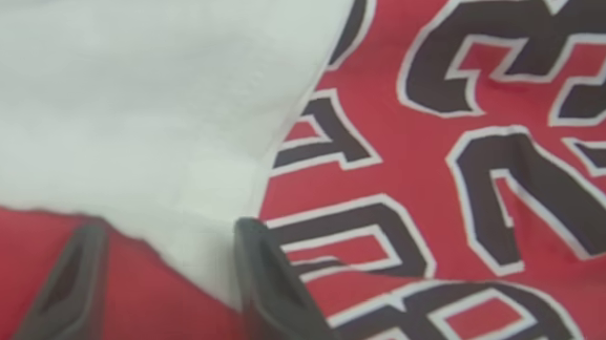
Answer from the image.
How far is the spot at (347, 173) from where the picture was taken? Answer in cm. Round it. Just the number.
13
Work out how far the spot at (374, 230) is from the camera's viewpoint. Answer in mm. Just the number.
129
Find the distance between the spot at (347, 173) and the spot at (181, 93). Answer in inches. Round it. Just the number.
2
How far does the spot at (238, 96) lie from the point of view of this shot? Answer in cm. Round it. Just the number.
13
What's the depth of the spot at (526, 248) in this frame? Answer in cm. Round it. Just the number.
15
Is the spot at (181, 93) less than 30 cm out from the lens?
Yes
